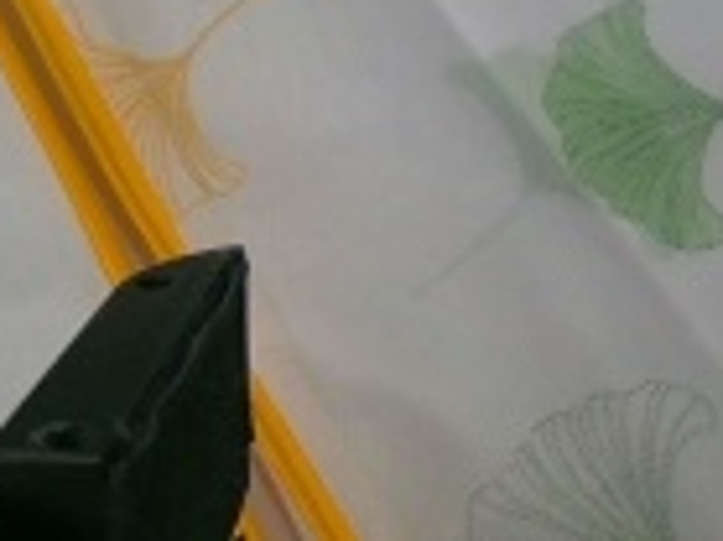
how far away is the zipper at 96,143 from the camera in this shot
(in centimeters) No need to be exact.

23 cm

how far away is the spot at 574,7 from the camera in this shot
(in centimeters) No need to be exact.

23 cm

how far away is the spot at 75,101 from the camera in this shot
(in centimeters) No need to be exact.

23 cm

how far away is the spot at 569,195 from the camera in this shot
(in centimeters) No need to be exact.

21 cm

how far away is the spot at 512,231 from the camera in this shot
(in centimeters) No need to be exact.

21 cm

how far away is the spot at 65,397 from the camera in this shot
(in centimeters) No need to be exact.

8 cm

